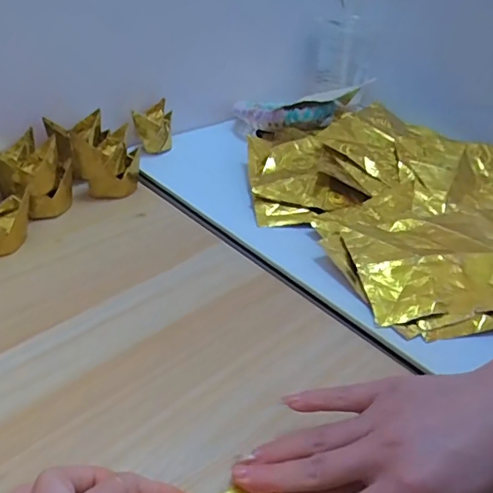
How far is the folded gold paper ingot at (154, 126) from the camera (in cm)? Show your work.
Edge pixels: (161, 99), (160, 153)
Physical size ≈ 6.3 cm
Apparent size = √((161 − 160)² + (153 − 99)²) = 54 px
Focal length ≈ 500 px
Depth = focal length × physical size ÷ apparent size = 500 × 6.3 ÷ 54 = 58.3 cm
